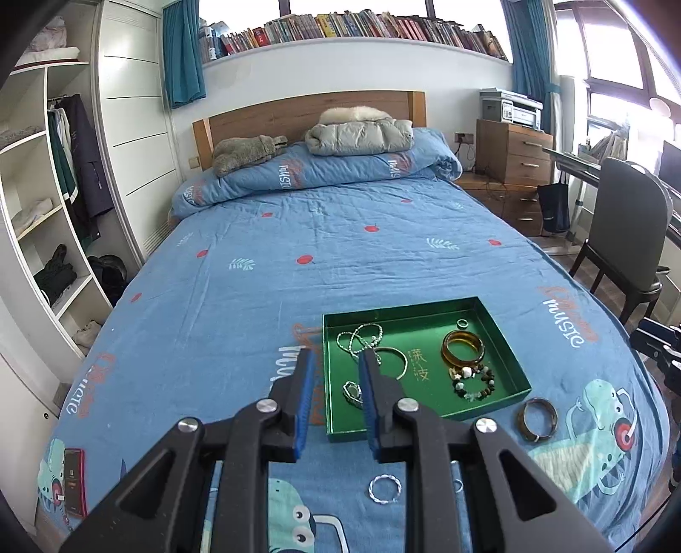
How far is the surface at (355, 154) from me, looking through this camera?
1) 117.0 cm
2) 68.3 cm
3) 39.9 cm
1)
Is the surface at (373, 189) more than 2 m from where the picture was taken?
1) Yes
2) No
2)
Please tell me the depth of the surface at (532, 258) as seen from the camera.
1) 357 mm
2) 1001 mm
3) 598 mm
3)
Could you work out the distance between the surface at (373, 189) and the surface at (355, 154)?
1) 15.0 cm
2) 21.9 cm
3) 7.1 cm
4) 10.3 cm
2)
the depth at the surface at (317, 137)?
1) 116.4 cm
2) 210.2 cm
1)
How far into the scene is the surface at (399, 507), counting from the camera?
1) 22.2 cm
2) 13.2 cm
1)
